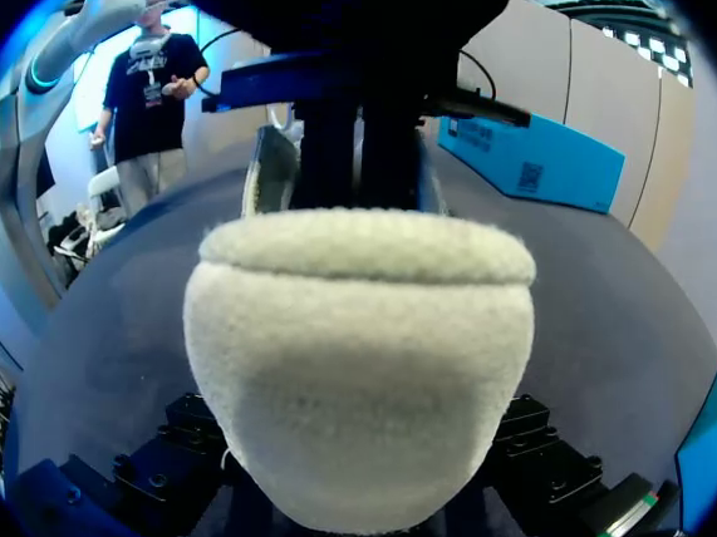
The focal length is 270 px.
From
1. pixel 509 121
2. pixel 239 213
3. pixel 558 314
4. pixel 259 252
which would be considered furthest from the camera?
pixel 239 213

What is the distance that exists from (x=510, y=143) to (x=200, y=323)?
0.434 metres

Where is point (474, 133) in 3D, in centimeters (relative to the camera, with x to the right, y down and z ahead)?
(22.2, -26.6, 43.2)

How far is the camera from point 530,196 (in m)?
0.353

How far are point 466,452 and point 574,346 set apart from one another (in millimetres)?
168

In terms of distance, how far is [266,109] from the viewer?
158.1 cm

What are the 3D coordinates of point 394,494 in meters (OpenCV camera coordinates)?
(0.009, 0.054, 0.045)

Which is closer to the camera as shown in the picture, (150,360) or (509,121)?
(509,121)

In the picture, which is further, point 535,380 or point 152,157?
point 152,157

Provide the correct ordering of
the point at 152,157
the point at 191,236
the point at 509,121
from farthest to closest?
the point at 152,157 > the point at 191,236 > the point at 509,121

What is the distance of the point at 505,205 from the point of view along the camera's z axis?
1.083 feet

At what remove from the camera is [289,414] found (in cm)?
4.1

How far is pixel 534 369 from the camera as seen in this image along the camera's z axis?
13.3cm

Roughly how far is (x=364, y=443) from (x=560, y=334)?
18.8 cm

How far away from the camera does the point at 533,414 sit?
0.059 metres

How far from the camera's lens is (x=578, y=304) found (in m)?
0.175

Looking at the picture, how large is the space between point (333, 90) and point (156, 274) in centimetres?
24.7

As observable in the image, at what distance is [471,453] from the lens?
46 mm

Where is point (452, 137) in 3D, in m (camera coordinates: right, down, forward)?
(0.216, -0.307, 0.533)

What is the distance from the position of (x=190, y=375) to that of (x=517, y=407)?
17.2 centimetres

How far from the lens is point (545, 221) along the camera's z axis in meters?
0.300

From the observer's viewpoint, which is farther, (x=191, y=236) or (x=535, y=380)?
(x=191, y=236)

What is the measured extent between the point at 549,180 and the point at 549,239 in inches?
5.99
